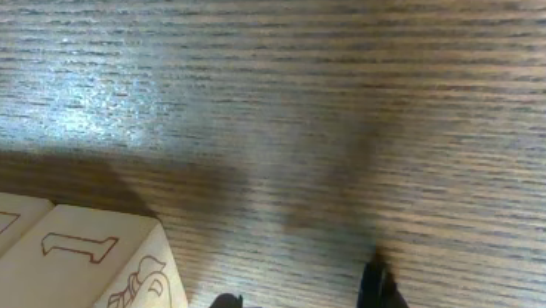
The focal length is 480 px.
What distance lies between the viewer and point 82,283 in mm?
94

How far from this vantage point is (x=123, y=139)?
9.9cm

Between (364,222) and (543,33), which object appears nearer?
(543,33)

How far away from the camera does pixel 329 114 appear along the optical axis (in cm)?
7.9

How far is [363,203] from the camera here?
8.7 cm

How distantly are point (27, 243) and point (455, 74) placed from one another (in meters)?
0.093

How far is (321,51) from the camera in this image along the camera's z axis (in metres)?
0.073

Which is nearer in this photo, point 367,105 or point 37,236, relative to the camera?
point 367,105

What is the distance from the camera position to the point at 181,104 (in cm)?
8.9

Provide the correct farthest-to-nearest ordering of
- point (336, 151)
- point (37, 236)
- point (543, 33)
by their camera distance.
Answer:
point (37, 236) > point (336, 151) > point (543, 33)

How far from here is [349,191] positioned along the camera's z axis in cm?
8.6

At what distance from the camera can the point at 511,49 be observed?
0.210ft

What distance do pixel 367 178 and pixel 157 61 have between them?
4.2 centimetres

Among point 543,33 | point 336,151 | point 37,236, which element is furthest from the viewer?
point 37,236

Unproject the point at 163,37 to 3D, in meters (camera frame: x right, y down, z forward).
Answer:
(-0.019, -0.020, 0.082)

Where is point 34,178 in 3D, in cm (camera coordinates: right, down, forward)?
(-5.8, 0.6, 11.7)

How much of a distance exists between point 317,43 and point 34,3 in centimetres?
5.4

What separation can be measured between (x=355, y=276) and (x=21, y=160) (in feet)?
0.269

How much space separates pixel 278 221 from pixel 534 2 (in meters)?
0.058

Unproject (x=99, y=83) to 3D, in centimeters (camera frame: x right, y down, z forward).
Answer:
(-3.3, -1.4, 9.3)

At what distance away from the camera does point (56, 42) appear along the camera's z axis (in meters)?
0.091

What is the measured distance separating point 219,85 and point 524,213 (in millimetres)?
55

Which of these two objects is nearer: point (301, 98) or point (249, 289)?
point (301, 98)
